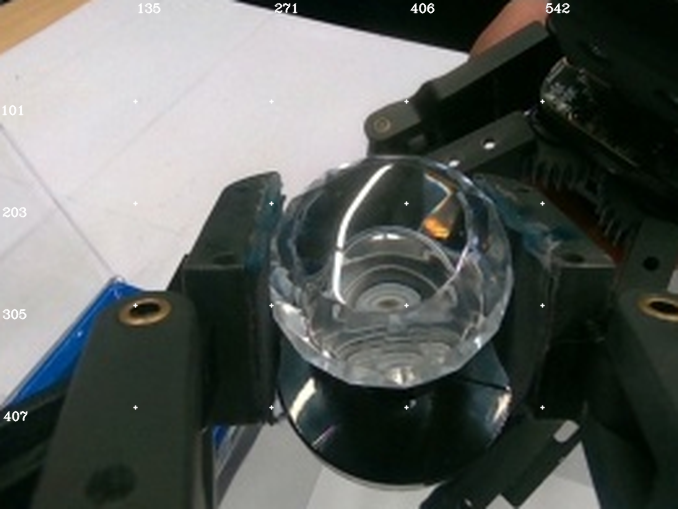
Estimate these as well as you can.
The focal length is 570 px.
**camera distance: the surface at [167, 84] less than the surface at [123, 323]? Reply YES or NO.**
NO

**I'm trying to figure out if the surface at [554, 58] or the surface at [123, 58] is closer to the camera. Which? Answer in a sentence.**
It's the surface at [554, 58].

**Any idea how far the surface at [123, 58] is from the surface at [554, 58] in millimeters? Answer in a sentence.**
I get 373mm.

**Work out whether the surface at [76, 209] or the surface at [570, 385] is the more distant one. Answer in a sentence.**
The surface at [76, 209] is deeper.

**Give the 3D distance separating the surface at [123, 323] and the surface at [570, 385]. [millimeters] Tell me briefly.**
roughly 66mm

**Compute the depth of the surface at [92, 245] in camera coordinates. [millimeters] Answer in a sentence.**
It's about 301mm away.

